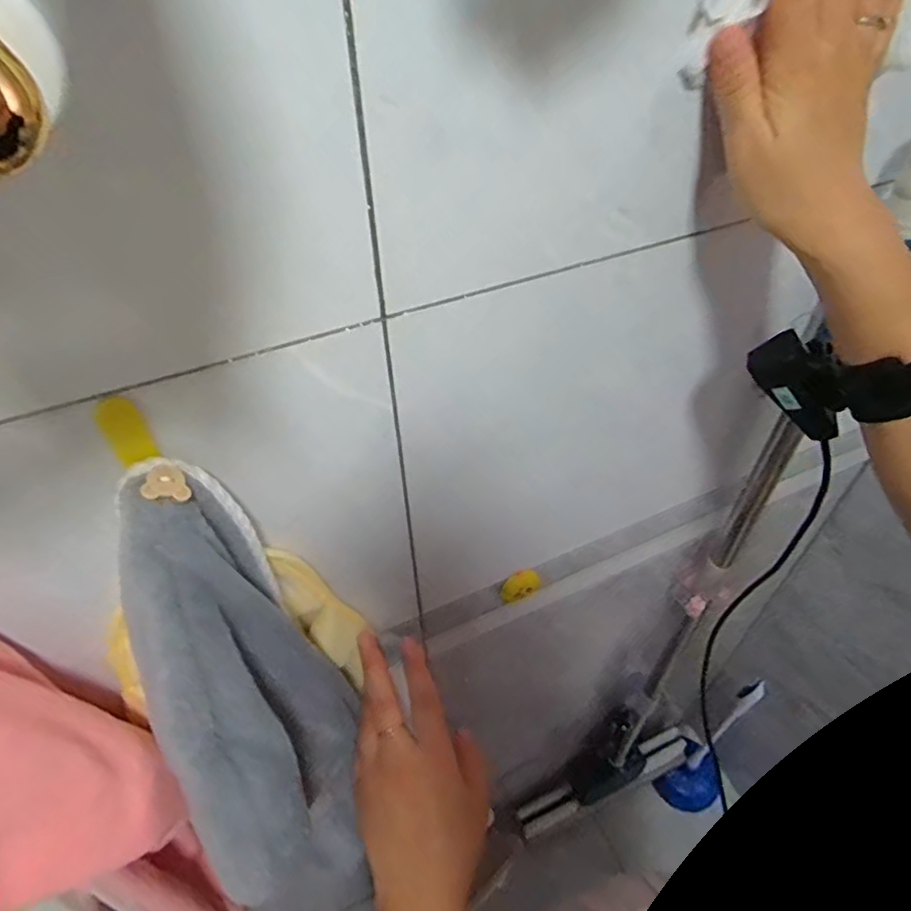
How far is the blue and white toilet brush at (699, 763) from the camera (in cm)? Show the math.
Edges: (761, 680), (673, 808)
True span across the view: about 25.9 cm
Apparent span = sqrt((761 - 673)^2 + (808 - 680)^2) = 155 px
Focal length: about 600 px
Distance from the camera = focal length * true span / apparent span = 600 * 25.9 / 155 = 100.3 cm
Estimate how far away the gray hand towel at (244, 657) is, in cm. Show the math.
Edges: (148, 461), (344, 910)
True span across the view: about 25.8 cm
Apparent span = sqrt((344 - 148)^2 + (910 - 461)^2) = 490 px
Distance from the camera = focal length * true span / apparent span = 600 * 25.8 / 490 = 31.6 cm
